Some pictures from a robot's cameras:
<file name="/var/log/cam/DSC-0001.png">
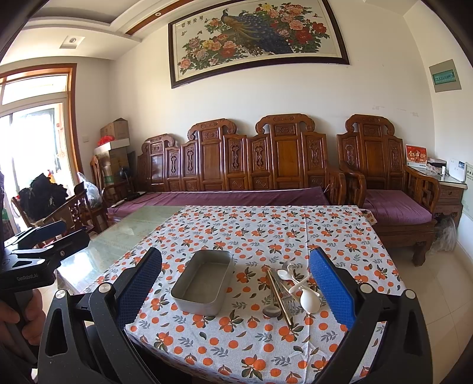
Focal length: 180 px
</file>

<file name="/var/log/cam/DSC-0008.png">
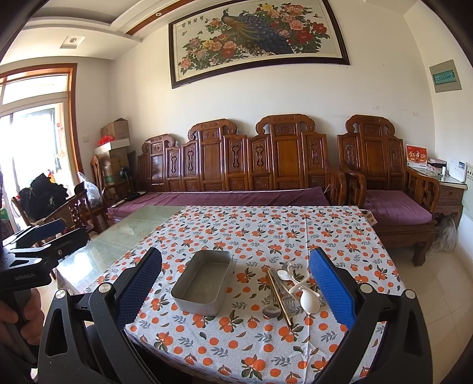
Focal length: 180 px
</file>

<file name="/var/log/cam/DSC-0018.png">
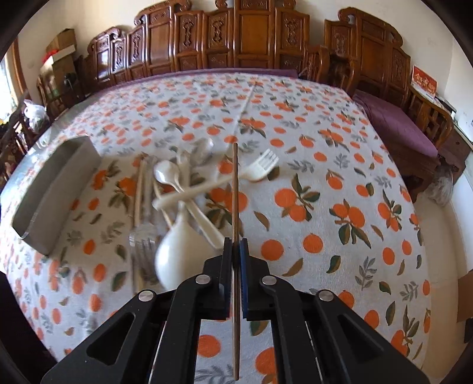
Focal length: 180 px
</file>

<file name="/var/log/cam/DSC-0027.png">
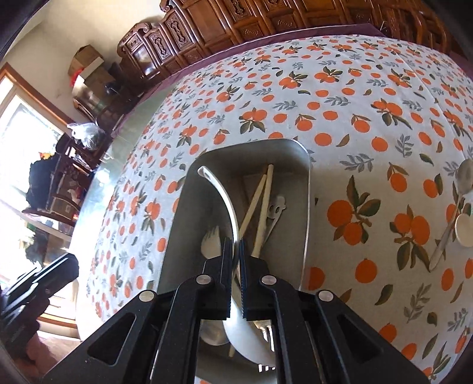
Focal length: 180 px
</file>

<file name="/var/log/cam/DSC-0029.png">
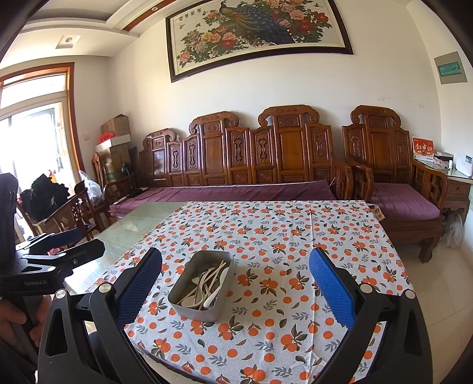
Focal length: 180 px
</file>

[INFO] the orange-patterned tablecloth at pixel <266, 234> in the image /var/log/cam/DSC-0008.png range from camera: 70.2 centimetres
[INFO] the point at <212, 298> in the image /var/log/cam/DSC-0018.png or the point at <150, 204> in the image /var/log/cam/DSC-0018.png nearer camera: the point at <212, 298> in the image /var/log/cam/DSC-0018.png
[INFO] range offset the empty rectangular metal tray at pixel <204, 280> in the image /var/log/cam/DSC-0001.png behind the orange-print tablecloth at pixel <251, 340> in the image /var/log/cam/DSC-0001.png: 19.5 centimetres
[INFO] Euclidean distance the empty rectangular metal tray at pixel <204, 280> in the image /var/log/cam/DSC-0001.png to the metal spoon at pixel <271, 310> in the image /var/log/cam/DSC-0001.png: 21.9 centimetres
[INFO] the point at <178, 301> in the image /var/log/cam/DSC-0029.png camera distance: 39.1 centimetres
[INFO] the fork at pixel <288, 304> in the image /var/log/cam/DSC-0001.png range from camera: 37.5 centimetres
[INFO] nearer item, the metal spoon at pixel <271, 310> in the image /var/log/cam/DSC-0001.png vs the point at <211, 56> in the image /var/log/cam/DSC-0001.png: the metal spoon at pixel <271, 310> in the image /var/log/cam/DSC-0001.png
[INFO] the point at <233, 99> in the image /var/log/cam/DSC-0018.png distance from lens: 35.9 centimetres
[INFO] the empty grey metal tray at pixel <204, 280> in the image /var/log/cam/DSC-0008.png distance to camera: 49.1 centimetres
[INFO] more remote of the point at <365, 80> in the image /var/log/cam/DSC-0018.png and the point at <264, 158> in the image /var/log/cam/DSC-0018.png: the point at <365, 80> in the image /var/log/cam/DSC-0018.png
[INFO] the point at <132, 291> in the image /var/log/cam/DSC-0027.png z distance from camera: 22.9 centimetres
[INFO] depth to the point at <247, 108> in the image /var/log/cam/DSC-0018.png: 32.9 centimetres
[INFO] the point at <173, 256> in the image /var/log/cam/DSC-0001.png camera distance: 62.0 centimetres
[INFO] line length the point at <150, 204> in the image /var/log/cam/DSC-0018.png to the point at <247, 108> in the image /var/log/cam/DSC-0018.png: 25.9 centimetres
